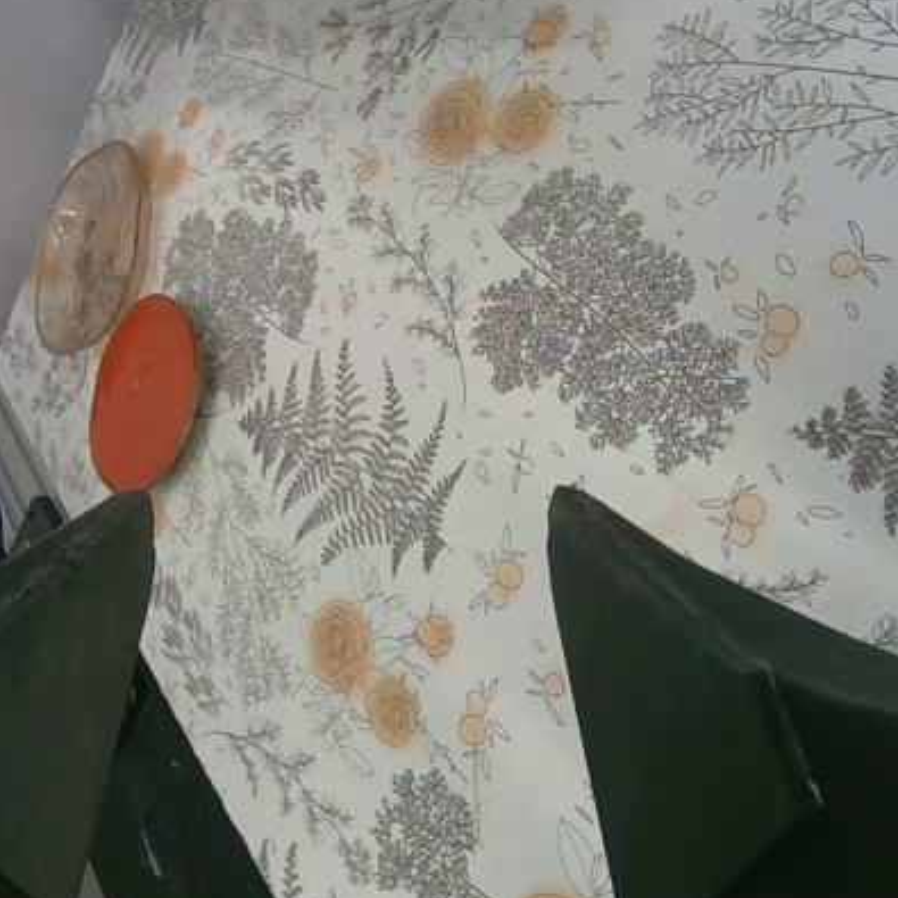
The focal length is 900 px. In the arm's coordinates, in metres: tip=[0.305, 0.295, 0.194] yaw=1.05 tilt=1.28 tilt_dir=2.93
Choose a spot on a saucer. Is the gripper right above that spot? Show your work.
Saucer: pixel (146, 392)
Where the gripper would land: (779, 571)
Error right in the picture ≈ -0.346 m
Error up in the picture ≈ 0.123 m
Picture right, in the arm's axes = (cos(yaw), sin(yaw)) = (cos(1.05), sin(1.05)) = (0.498, 0.867)
Picture up, in the arm's axes = (-sin(yaw), cos(yaw)) = (-0.867, 0.498)
Move = error right * picture right + error up * picture up = -0.346 * (0.498, 0.867) + 0.123 * (-0.867, 0.498) = (-0.279, -0.239) m
New position = tip + move = (0.305, 0.295) + (-0.279, -0.239) = (0.026, 0.056) m
Distance to move = sqrt((-0.279)^2 + (-0.239)^2) = 0.367 m
Lined up (within 0.02 m)? 0.367 >= 0.02, so no
